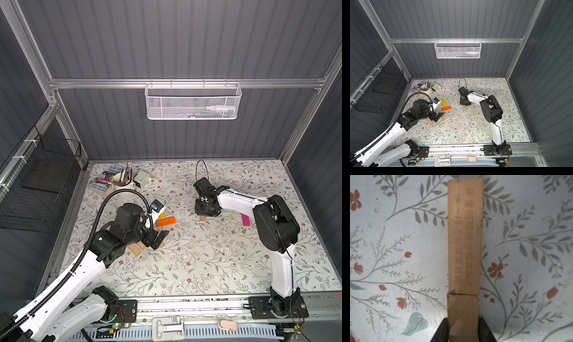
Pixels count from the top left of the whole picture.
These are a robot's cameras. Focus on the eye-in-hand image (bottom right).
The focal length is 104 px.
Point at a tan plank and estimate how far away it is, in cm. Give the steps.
Location: (462, 310)
Edge pixels: (448, 326), (478, 326)
Span in pixels = 478 - 448 = 30 px
Physical span ≈ 2.3 cm
Distance from the camera = focal length · physical span / span in pixels = 104 · 2.3 / 30 = 8.0 cm
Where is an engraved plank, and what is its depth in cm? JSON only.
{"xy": [465, 239], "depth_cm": 7.3}
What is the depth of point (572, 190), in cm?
7.2
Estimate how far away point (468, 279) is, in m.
0.076
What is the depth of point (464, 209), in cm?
7.1
